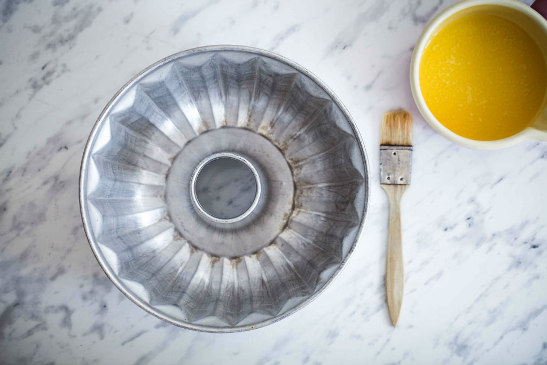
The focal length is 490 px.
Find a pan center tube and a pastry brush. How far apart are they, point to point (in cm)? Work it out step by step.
Pan center tube: pixel (225, 187), depth ≈ 44.9 cm
Pastry brush: pixel (394, 192), depth ≈ 43.8 cm
Difference across the image ≈ 15.3 cm
Depth difference = 44.9 - 43.8 = 1.1 cm
Total distance = √(difference across the image² + depth difference²) = √(15.3² + 1.1²) = 15.3 cm
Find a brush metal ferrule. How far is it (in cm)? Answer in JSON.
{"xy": [395, 164], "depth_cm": 43.6}
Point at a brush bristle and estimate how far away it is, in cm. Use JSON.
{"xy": [396, 129], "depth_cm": 43.7}
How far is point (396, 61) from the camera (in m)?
0.45
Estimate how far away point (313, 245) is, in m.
0.43
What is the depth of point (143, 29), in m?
0.44
